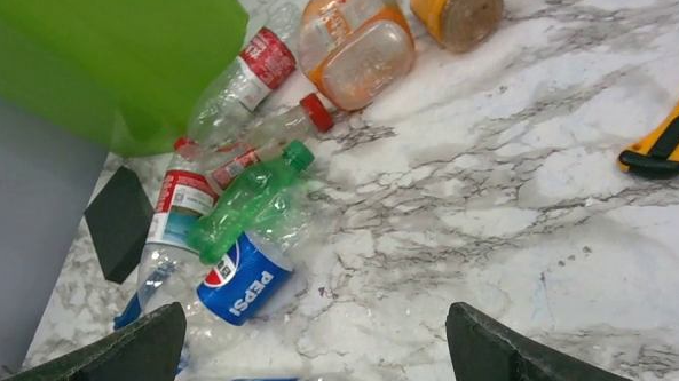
Prompt: Placing cropped thumbnails of the yellow utility knife at (664, 155) and the green bottle at (262, 181) side by side in their original left-to-right order, which would be at the left end, the green bottle at (262, 181) or the yellow utility knife at (664, 155)?
Response: the green bottle

Prompt: After swapping the positions of the yellow utility knife at (664, 155) and the green bottle at (262, 181) in an editor, which side of the yellow utility knife at (664, 155) is the green bottle at (262, 181) on, left or right?
Response: right

Prompt: Would a depth camera at this viewpoint give the yellow utility knife at (664, 155) a greater depth reading than the green bottle at (262, 181)?
Response: no

Prompt: Would the green bottle at (262, 181) need a longer hook than the yellow utility knife at (664, 155) to pull it in to the camera?
Response: yes

